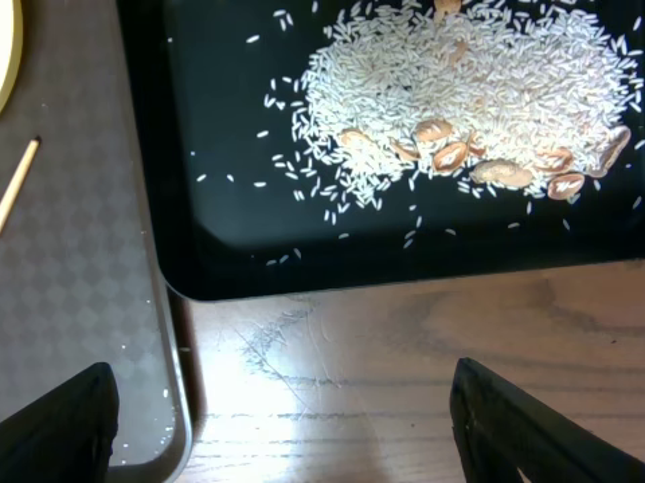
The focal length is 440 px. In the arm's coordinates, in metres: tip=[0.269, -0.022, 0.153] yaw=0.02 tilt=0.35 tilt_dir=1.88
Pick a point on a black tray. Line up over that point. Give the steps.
Black tray: at (230, 226)
Spot straight below the gripper: (304, 280)
Gap right in the image ~ -0.044 m
Gap up in the image ~ 0.028 m
Image right, in the arm's axes = (cos(yaw), sin(yaw)) = (cos(0.02), sin(0.02)) = (1.000, 0.020)
Image up, in the arm's axes = (-sin(yaw), cos(yaw)) = (-0.020, 1.000)
Move = gap right * image right + gap up * image up = -0.044 * (1.000, 0.020) + 0.028 * (-0.020, 1.000) = (-0.045, 0.027) m
Target = tip + move = (0.269, -0.022) + (-0.045, 0.027) = (0.224, 0.005) m
Distance to move = sqrt((-0.045)**2 + 0.027**2) = 0.052 m
Lined up already (within 0.02 m)? 0.052 >= 0.02, so no
